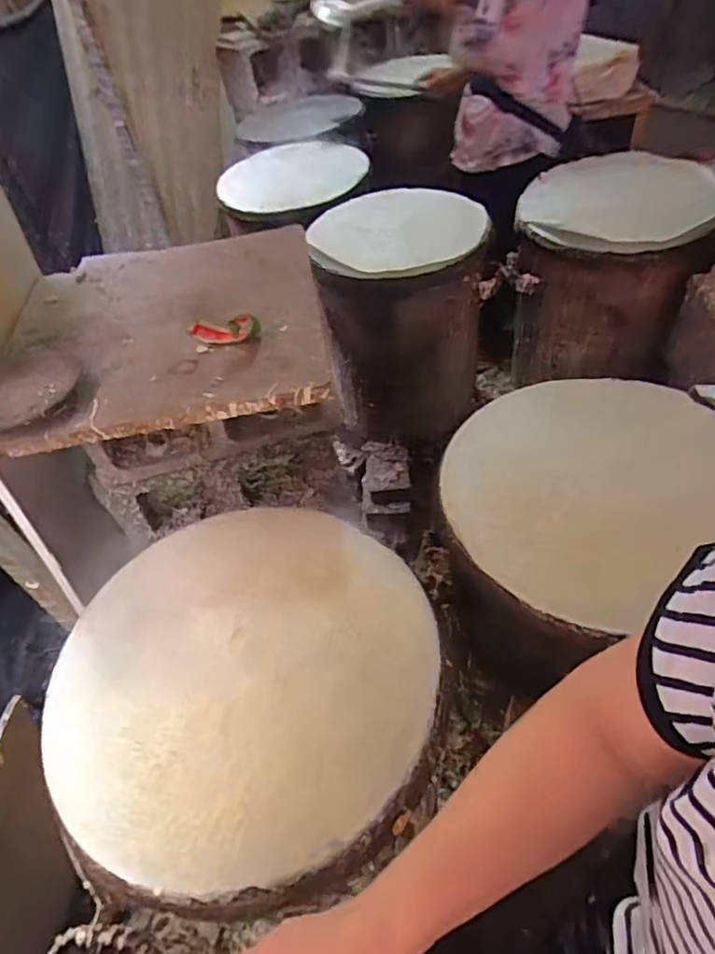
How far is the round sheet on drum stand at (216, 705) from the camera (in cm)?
57.1
